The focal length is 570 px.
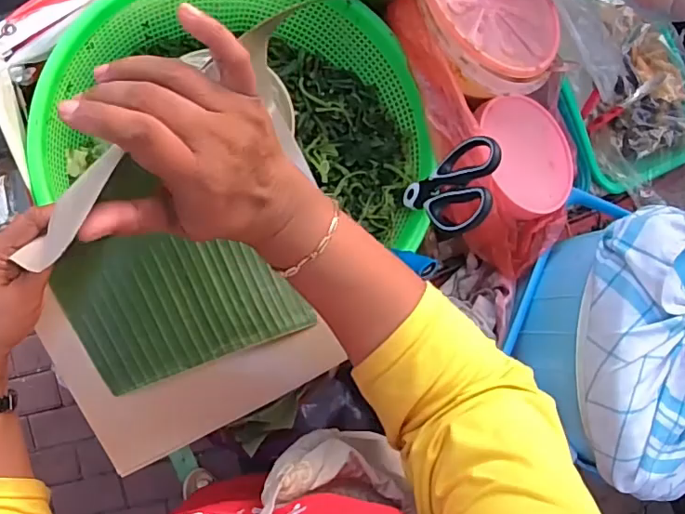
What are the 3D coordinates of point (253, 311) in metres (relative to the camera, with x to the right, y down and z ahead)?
(-0.074, 0.045, 0.468)

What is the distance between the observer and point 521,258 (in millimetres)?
588

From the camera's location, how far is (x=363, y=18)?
548mm

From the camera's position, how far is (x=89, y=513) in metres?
1.294

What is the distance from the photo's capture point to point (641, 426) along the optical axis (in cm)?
44.1

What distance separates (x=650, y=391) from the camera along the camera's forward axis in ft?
1.446

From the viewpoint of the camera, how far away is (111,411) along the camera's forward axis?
1.414ft

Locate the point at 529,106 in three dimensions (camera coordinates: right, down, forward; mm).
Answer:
(212, -162, 586)

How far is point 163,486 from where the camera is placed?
1273 mm

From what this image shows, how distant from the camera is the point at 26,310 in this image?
35.5cm

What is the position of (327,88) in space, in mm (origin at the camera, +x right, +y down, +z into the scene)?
(-8, -179, 595)

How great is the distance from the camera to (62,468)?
1.251m
